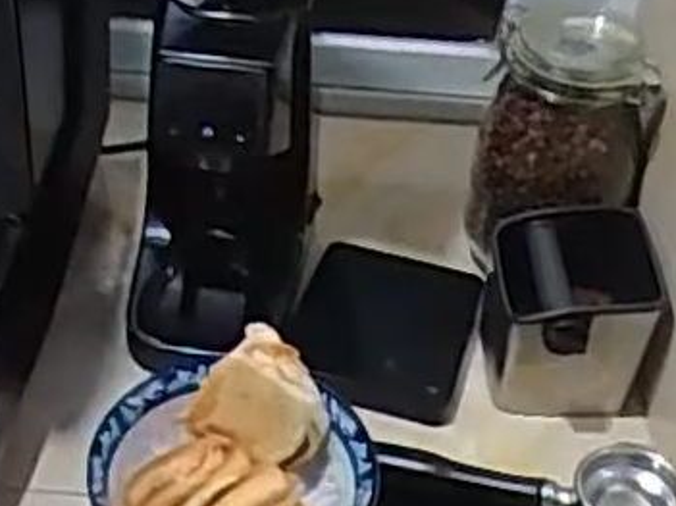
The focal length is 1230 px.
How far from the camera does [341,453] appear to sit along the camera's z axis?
0.798 meters

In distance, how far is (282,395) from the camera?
774mm

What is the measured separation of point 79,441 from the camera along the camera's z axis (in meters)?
0.842

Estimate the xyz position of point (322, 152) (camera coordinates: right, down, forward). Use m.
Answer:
(-0.014, -0.093, 1.136)

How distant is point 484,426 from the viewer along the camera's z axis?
898 mm

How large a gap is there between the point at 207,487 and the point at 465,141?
1.705ft

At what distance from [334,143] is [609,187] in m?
0.306

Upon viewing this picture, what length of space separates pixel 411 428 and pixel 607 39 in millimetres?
321

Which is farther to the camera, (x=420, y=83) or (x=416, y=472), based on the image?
(x=420, y=83)

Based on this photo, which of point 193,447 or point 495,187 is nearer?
point 193,447

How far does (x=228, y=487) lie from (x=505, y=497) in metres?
0.182

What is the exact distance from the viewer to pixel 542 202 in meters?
0.929

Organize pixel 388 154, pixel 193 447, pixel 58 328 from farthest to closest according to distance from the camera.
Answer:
pixel 388 154, pixel 58 328, pixel 193 447

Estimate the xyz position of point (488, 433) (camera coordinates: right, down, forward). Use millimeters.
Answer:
(108, 130, 899)

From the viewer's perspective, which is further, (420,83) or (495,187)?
(420,83)

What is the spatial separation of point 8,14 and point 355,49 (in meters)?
0.480

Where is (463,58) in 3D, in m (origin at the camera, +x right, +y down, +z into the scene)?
(0.123, -0.190, 1.198)

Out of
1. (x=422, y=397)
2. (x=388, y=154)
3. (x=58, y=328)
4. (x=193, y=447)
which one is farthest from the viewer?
(x=388, y=154)

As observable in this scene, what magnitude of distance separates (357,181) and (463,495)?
386mm

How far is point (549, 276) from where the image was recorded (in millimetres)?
958

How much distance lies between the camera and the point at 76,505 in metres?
0.806

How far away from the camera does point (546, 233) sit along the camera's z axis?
92.2 centimetres

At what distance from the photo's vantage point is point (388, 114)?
1.178 metres
